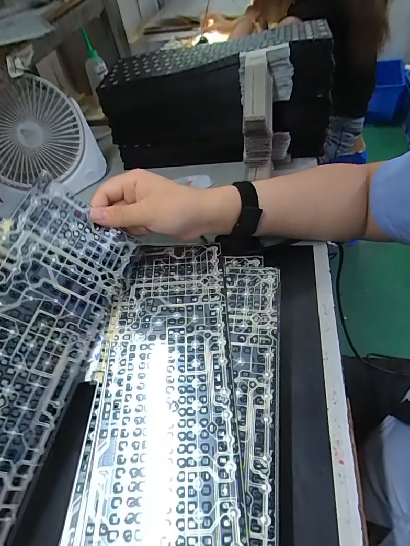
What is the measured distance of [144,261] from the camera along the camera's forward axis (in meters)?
0.375

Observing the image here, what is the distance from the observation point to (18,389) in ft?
0.835

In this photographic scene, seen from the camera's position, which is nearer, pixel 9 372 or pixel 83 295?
pixel 9 372

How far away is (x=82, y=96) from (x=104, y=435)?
100.4cm

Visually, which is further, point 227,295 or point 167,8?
point 167,8

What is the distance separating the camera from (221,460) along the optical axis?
0.795 ft

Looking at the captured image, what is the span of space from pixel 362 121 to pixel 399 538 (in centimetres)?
128.6

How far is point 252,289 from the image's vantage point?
1.102 ft

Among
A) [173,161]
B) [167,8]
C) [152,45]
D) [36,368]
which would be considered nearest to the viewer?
[36,368]

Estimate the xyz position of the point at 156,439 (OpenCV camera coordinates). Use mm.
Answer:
(-41, 139, 256)

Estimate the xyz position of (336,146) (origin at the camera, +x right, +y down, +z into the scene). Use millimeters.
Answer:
(512, -494, 1199)

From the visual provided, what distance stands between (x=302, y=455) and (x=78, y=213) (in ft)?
1.002

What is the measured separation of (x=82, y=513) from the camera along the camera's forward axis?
231 mm

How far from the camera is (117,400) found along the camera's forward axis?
276 millimetres

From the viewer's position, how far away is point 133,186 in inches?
12.57

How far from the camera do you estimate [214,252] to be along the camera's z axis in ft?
1.229

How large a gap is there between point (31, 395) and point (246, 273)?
239 millimetres

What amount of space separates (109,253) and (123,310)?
0.062 m

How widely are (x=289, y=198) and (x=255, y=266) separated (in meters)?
0.090

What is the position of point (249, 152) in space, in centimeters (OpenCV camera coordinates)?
(6.5, -17.5, 44.7)

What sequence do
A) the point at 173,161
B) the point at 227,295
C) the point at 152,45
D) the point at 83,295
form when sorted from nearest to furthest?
the point at 83,295, the point at 227,295, the point at 173,161, the point at 152,45

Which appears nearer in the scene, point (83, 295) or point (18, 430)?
point (18, 430)

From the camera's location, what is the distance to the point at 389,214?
0.344m
